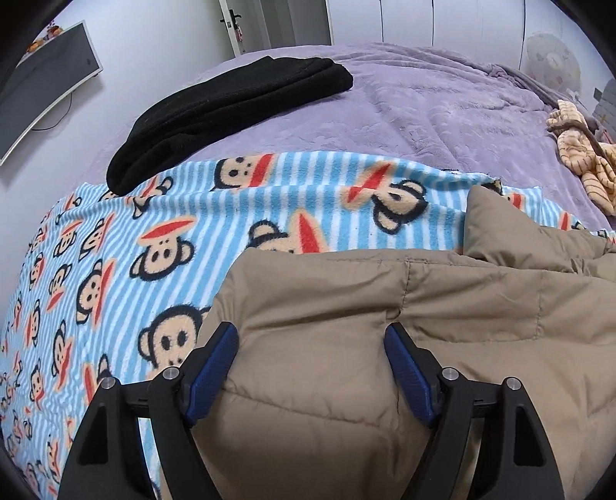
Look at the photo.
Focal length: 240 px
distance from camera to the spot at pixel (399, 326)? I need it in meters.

Roughly 0.10 meters.

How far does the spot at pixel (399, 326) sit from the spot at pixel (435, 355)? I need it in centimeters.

Roughly 3 centimeters.

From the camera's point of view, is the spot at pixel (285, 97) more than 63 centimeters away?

No.

